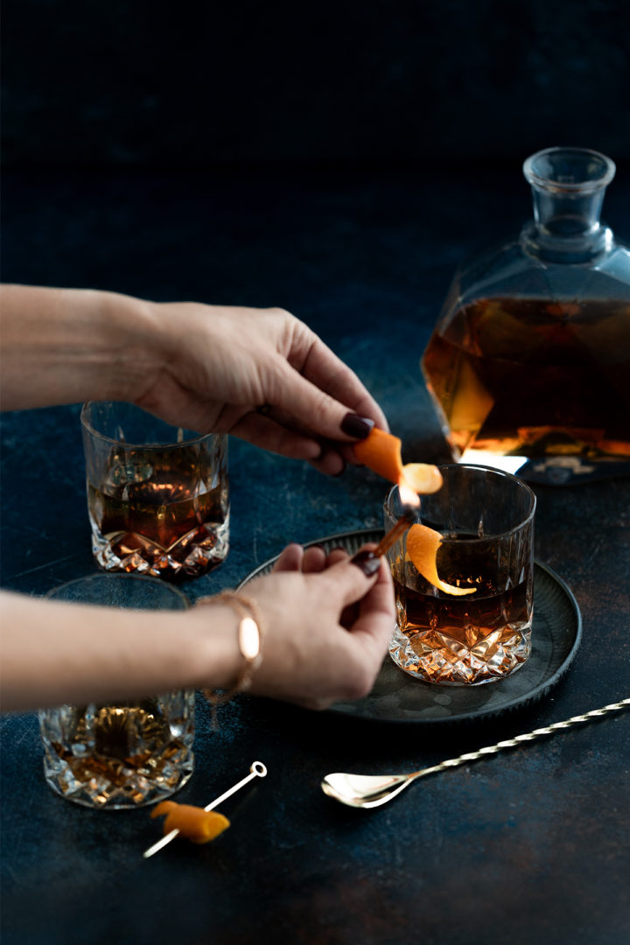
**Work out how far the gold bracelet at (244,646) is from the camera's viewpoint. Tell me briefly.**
Seen from the camera, the gold bracelet at (244,646) lies at a depth of 91.1 cm.

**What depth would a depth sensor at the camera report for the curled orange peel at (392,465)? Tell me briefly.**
Looking through the camera, the curled orange peel at (392,465) is about 104.0 cm away.

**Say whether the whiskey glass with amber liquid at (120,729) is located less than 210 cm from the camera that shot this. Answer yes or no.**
Yes

